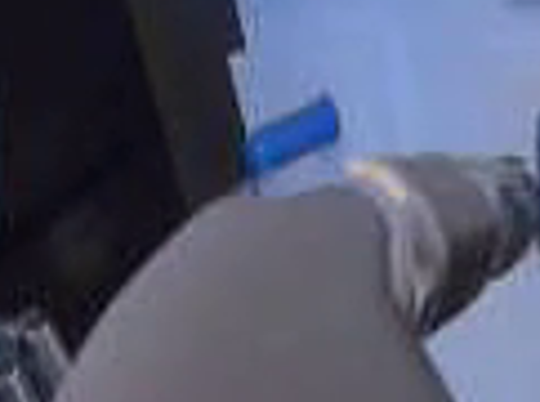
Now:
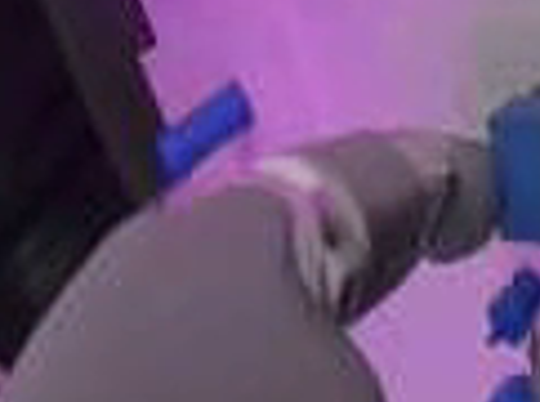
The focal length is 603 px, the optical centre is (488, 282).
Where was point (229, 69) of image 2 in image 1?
[322, 82]
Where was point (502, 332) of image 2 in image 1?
out of view
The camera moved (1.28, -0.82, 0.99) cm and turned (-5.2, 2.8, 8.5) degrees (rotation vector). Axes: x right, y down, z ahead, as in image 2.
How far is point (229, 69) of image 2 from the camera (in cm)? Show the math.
Match in image 1: (322, 82)
Lens distortion: too large to triangulate
Depth ~ 23.8 cm
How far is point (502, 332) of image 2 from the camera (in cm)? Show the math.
Match in image 1: out of view, so can't triangulate
Depth ~ 17.6 cm
